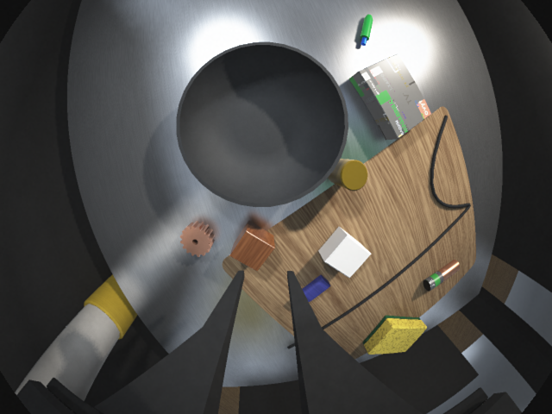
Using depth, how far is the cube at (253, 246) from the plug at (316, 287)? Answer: Approx. 0.091 m
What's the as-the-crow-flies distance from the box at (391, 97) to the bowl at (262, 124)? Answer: Approx. 0.126 m
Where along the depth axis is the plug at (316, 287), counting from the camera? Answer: Approx. 0.204 m
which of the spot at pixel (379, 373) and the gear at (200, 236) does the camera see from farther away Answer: The spot at pixel (379, 373)
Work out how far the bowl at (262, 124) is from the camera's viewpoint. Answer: Approx. 0.167 m
